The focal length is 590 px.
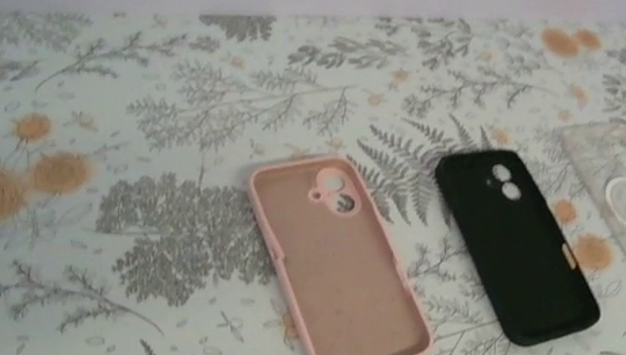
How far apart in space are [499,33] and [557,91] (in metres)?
0.081

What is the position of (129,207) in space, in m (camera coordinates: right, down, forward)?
(-0.108, 0.019, 0.373)

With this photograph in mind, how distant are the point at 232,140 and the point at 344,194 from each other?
0.279 feet

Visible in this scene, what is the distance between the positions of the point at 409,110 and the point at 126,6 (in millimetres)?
223

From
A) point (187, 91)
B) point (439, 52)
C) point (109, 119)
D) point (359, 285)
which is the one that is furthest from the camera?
point (439, 52)

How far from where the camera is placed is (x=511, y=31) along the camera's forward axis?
0.559 metres

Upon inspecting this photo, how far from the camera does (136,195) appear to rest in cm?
38.0

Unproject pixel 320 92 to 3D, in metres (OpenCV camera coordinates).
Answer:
(0.008, -0.064, 0.461)

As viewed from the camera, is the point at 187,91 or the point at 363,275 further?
the point at 187,91

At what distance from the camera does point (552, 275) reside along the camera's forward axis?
1.284 feet

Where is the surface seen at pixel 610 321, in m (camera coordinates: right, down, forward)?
(0.211, 0.102, 0.383)

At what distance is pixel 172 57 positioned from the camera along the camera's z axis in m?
0.453

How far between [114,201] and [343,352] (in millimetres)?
165

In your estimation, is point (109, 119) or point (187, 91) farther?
point (187, 91)

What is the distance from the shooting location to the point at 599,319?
14.88 inches

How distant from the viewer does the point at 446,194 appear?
416 mm

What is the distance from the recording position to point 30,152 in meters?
0.385

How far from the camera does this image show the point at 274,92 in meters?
0.452

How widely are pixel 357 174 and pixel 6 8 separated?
26.5 centimetres

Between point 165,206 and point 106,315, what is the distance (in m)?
0.076

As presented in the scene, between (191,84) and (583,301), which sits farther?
(191,84)

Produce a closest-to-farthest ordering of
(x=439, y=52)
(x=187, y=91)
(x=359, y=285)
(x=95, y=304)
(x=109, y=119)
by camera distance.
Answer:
(x=95, y=304) < (x=359, y=285) < (x=109, y=119) < (x=187, y=91) < (x=439, y=52)

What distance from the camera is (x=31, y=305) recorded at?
329 millimetres
